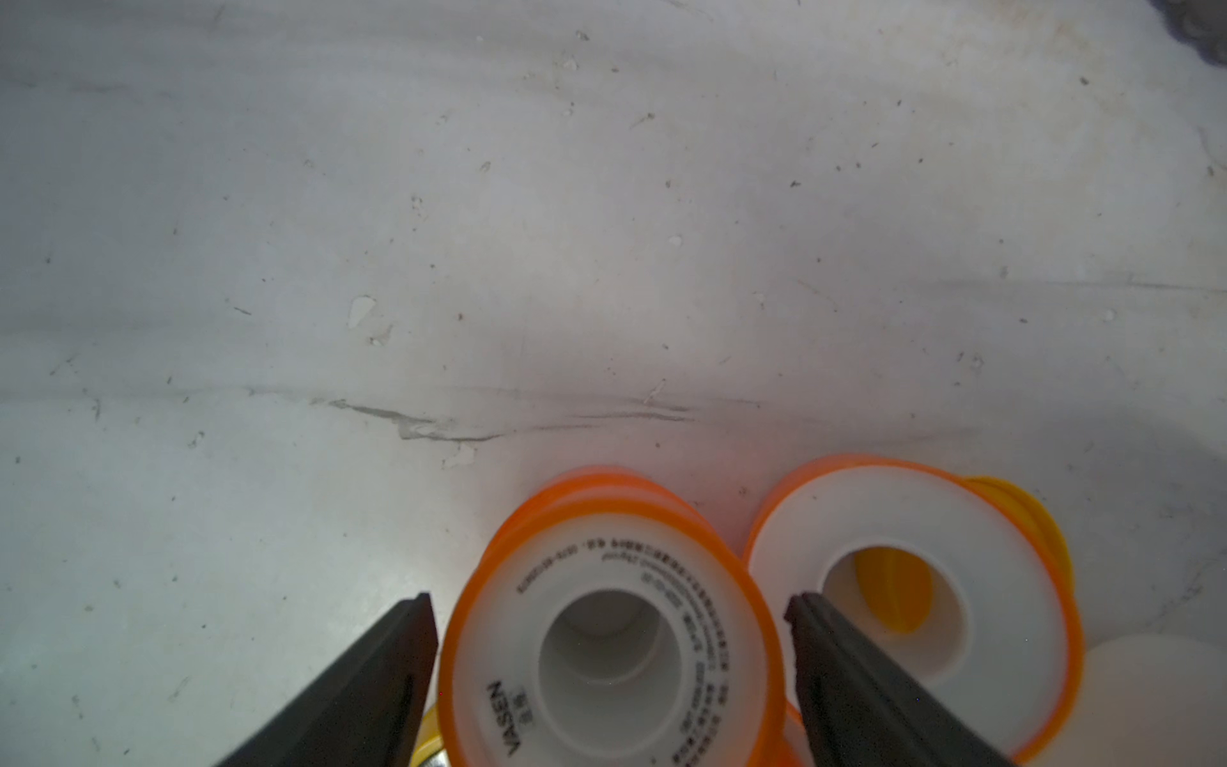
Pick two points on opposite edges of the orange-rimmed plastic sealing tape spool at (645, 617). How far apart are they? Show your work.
Actual size ≈ 6.8 cm
Edges: (451, 617), (772, 617)
Size in pixels = 772 - 451 = 321 px
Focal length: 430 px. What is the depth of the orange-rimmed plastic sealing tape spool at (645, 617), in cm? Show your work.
Distance = focal length · actual size / size in pixels = 430 · 6.8 / 321 = 9.1 cm
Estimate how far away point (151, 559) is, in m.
0.13
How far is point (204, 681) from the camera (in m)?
0.13
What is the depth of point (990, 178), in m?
0.16
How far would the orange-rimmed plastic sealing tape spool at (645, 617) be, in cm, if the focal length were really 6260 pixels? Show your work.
Distance = focal length · actual size / size in pixels = 6260 · 6.8 / 321 = 132.6 cm
